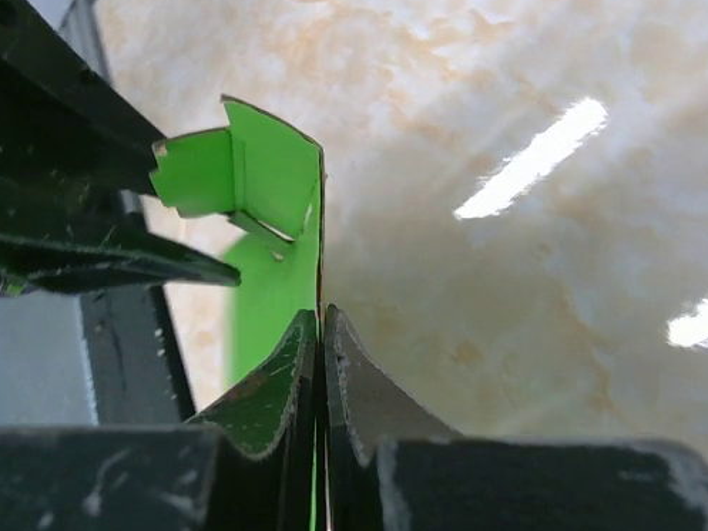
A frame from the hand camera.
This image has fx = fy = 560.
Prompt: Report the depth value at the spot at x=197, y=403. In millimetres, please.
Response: Maybe 398 millimetres.

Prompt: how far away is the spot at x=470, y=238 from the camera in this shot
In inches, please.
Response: Roughly 10 inches from the viewpoint.

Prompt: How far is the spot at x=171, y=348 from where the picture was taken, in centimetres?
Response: Roughly 43 centimetres.

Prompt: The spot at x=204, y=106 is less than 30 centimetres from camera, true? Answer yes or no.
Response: no

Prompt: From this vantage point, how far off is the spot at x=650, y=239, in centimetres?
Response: The depth is 21 centimetres.

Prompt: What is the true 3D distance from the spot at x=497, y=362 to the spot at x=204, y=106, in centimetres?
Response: Just about 31 centimetres.

